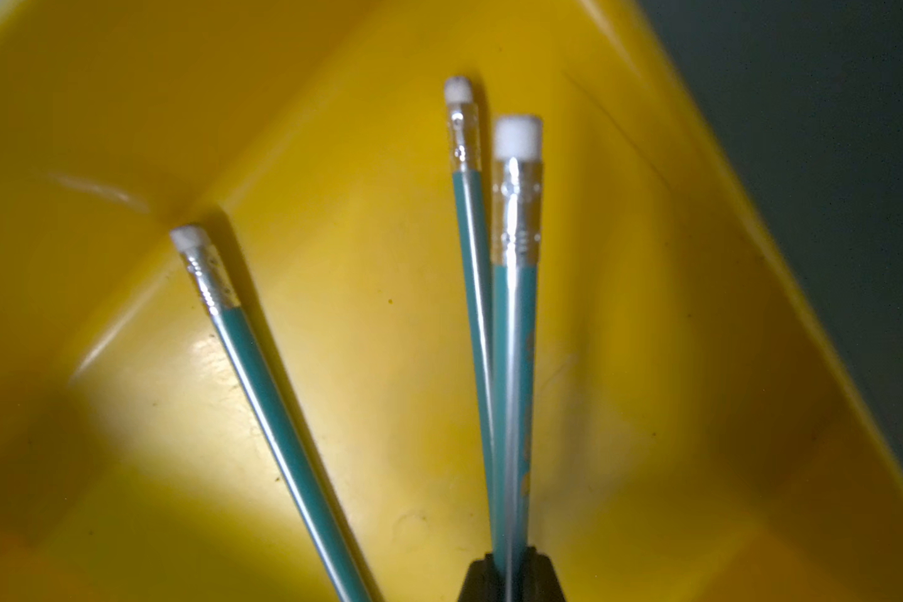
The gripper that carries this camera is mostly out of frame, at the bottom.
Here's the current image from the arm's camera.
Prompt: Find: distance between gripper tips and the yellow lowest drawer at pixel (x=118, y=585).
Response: about 104 mm

